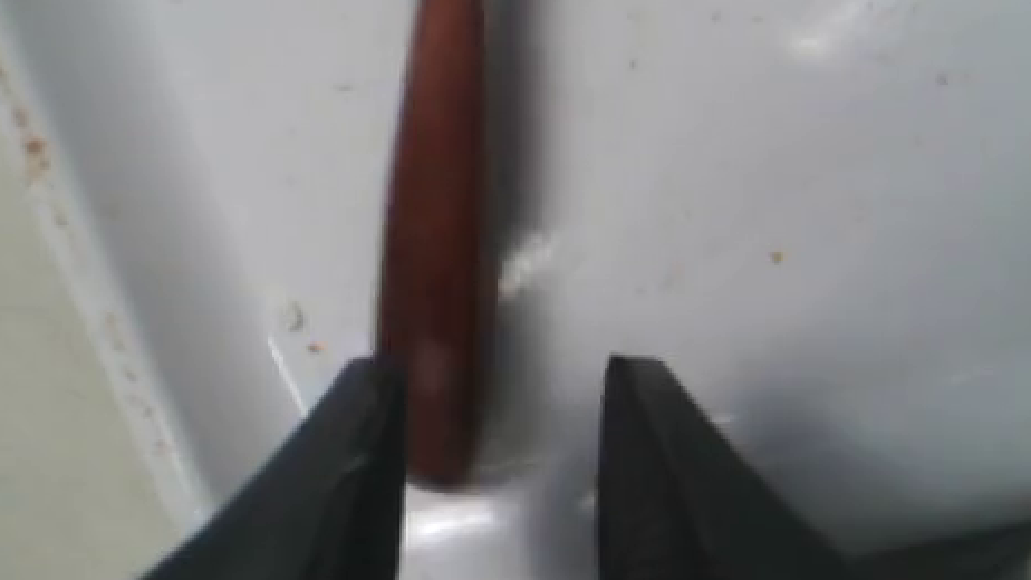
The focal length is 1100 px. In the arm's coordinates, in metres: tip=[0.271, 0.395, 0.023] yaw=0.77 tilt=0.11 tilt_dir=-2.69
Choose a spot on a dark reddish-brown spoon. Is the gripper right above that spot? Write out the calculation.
Dark reddish-brown spoon: pixel (434, 306)
Where the gripper would land: (531, 304)
Gap right in the picture ≈ -0.012 m
Gap up in the picture ≈ 0.003 m
Picture right, in the arm's axes = (cos(yaw), sin(yaw)) = (cos(0.77), sin(0.77)) = (0.718, 0.696)
Picture up, in the arm's axes = (-sin(yaw), cos(yaw)) = (-0.696, 0.718)
Move = gap right × picture right + gap up × picture up = -0.012 × (0.718, 0.696) + 0.003 × (-0.696, 0.718) = (-0.011, -0.006) m
Goal = tip + move = (0.271, 0.395) + (-0.011, -0.006) = (0.260, 0.389) m
Distance to move = √((-0.011)² + (-0.006)²) = 0.013 m
Lined up (within 0.02 m)? 0.013 < 0.02, so yes
